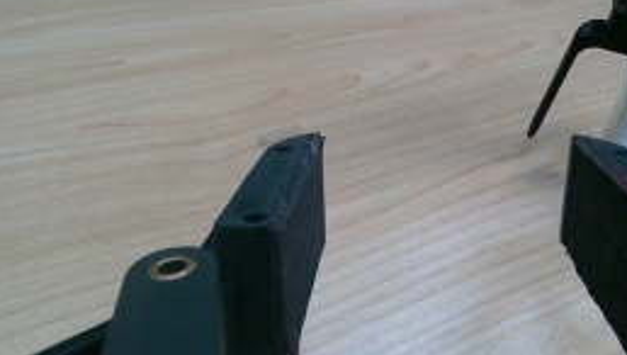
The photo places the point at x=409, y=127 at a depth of 263 millimeters.
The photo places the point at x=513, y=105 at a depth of 281 millimeters.
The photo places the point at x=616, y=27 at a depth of 177 millimeters.
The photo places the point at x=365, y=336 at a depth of 174 millimeters.
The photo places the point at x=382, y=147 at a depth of 251 millimeters.
